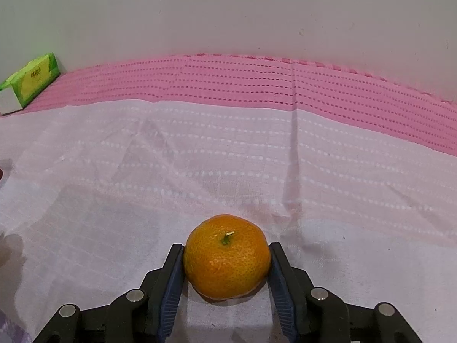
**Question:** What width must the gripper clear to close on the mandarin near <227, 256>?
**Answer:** Roughly 0.039 m.

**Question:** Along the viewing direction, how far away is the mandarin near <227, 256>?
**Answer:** Around 0.094 m.

